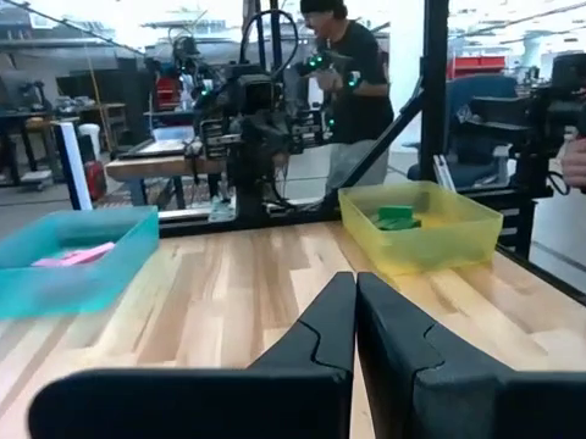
Q: Is it the surface at (4, 139) or the surface at (308, 271) that's farther from the camera?
A: The surface at (4, 139)
Q: Is it the surface at (392, 311) or the surface at (131, 298) that's farther from the camera?
A: The surface at (131, 298)
Q: Is it the surface at (551, 284) or the surface at (36, 142) that's farther from the camera?
A: The surface at (36, 142)
Q: How far from the camera would you say the surface at (71, 90) is?
A: 4567 mm
